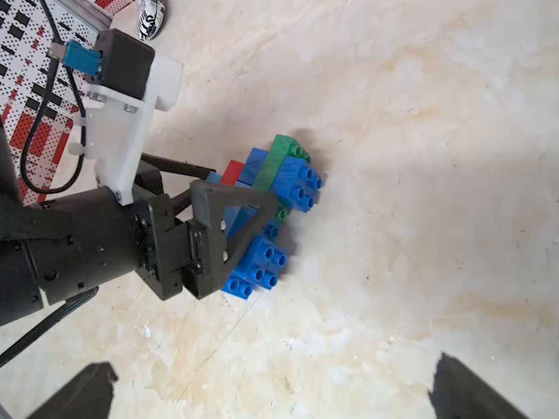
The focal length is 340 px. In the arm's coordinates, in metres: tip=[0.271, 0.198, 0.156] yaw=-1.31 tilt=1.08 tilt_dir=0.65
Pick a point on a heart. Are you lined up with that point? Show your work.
Heart: at (296, 184)
Spot straight below the gripper: (412, 391)
Offset right in the image ≈ -0.054 m
Offset up in the image ≈ 0.135 m
Image right, in the arm's axes = (cos(yaw), sin(yaw)) = (cos(-1.31), sin(-1.31)) = (0.258, -0.966)
Image up, in the arm's axes = (-sin(yaw), cos(yaw)) = (0.966, 0.258)
Move = offset right · image right + offset up · image up = -0.054 · (0.258, -0.966) + 0.135 · (0.966, 0.258) = (0.116, 0.087) m
Target = tip + move = (0.271, 0.198) + (0.116, 0.087) = (0.387, 0.285) m
Distance to move = √(0.116² + 0.087²) = 0.145 m
Lined up (within 0.02 m)? 0.145 ≥ 0.02, so no
